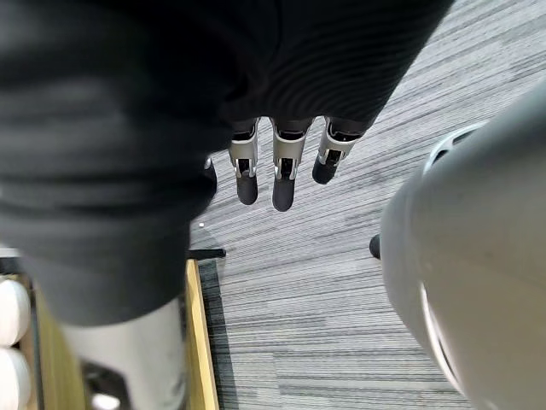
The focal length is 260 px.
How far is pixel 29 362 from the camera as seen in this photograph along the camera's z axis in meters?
0.356

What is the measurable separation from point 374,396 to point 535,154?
1.990 feet

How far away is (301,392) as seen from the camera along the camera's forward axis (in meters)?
0.619

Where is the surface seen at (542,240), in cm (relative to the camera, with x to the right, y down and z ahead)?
(10.0, 0.9, 9.2)

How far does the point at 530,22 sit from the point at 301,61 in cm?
66.4

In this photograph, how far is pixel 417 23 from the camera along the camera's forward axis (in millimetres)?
49

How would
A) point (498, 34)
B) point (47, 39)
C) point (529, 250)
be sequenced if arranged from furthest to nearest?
point (498, 34)
point (529, 250)
point (47, 39)

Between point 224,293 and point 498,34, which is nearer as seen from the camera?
point 498,34

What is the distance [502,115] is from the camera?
85mm

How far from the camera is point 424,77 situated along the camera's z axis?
1.698 ft

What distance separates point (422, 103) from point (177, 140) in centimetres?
61.6

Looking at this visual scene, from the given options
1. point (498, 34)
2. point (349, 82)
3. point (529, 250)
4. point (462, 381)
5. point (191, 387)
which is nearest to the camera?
point (349, 82)

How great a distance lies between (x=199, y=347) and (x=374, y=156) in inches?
24.50

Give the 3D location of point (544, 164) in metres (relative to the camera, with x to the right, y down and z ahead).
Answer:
(0.099, -0.018, 0.089)

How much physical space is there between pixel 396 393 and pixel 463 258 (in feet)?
1.768

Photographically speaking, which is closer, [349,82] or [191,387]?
[349,82]

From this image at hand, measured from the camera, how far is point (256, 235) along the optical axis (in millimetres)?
713

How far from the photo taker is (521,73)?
0.434m

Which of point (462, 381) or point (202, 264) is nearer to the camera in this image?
point (462, 381)

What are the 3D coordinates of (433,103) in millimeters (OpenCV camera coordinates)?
(330, -221, 506)

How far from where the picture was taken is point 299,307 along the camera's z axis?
2.081 ft

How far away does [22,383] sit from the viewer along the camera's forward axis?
33.7cm

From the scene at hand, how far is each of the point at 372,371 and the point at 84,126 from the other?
0.654m
